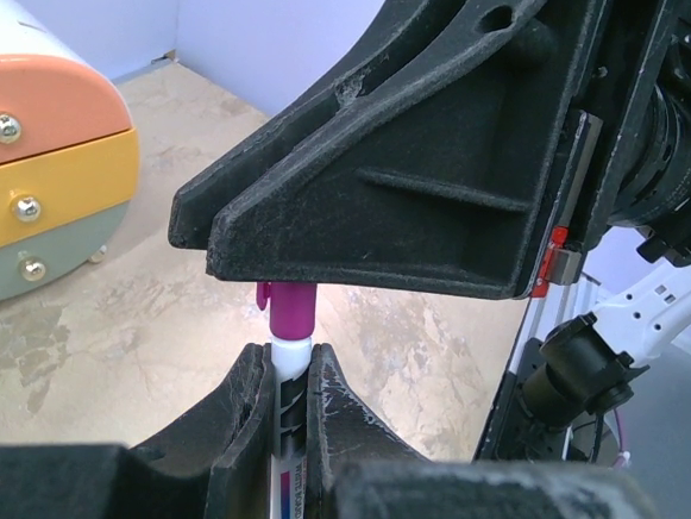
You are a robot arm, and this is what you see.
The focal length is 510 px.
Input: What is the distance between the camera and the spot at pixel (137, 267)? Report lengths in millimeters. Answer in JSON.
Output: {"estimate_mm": 565}
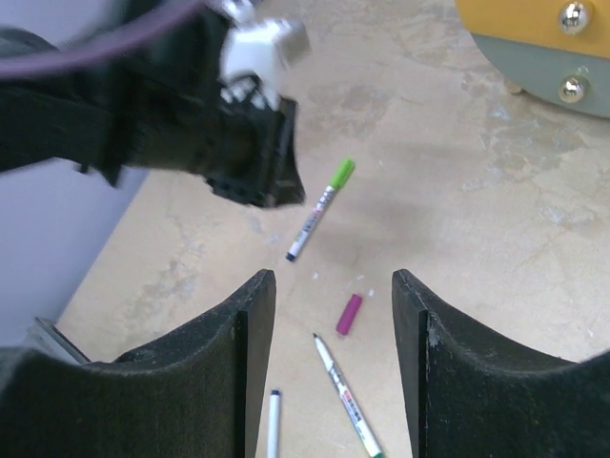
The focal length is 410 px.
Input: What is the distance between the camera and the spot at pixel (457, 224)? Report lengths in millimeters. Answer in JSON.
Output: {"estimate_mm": 396}
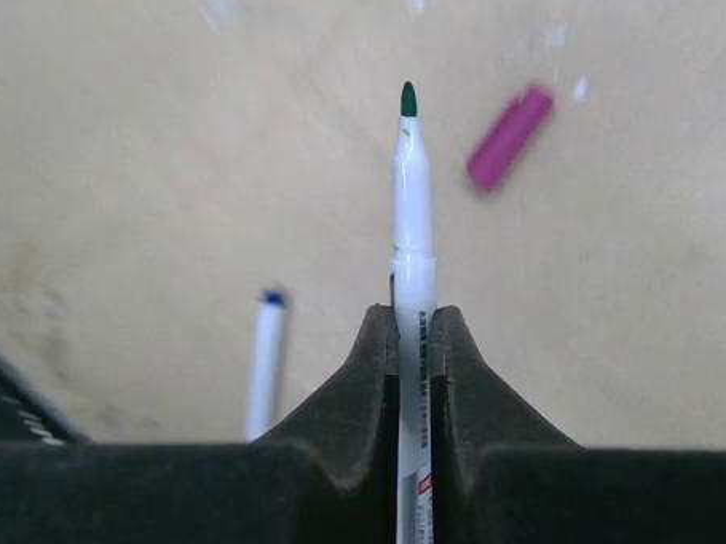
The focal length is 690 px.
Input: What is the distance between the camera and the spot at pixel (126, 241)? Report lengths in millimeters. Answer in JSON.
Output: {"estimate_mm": 299}
